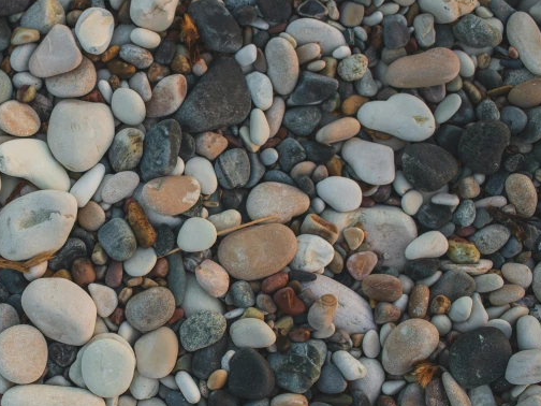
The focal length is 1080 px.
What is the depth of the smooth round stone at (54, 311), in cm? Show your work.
Edges: (23, 310), (97, 310)
True span: about 4.3 cm
Apparent span = 97 - 23 = 74 px
Distance = focal length * true span / apparent span = 1080 * 4.3 / 74 = 62.8 cm
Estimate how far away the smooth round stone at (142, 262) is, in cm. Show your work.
Edges: (123, 262), (156, 262)
True span: about 2.0 cm
Apparent span = 156 - 123 = 33 px
Distance = focal length * true span / apparent span = 1080 * 2.0 / 33 = 65.5 cm
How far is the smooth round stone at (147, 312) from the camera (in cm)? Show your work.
Edges: (126, 321), (174, 297)
True span: about 3.2 cm
Apparent span = sqrt((174 - 126)^2 + (321 - 297)^2) = 54 px
Distance = focal length * true span / apparent span = 1080 * 3.2 / 54 = 64.0 cm
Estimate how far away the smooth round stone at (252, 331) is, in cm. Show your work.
Edges: (229, 333), (276, 334)
True span: about 2.8 cm
Apparent span = sqrt((276 - 229)^2 + (334 - 333)^2) = 47 px
Distance = focal length * true span / apparent span = 1080 * 2.8 / 47 = 64.3 cm
